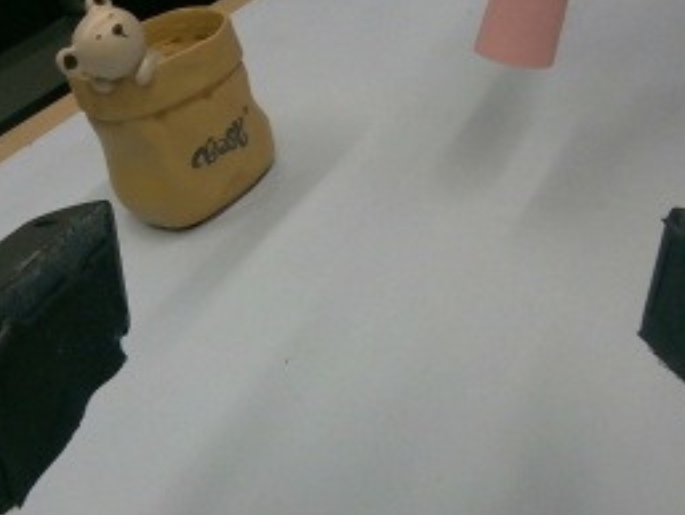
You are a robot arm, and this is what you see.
> How far do you reckon point 203,169 is from point 1,73?
[A] 1.62 metres
[B] 0.90 metres
A
> What's the camera's distance to point 203,169?
[A] 0.14 metres
[B] 0.51 metres
[C] 0.07 metres
[D] 0.26 metres
D
> Guess how far point 342,121 is from the lens.
[A] 0.64 metres
[B] 0.33 metres
B
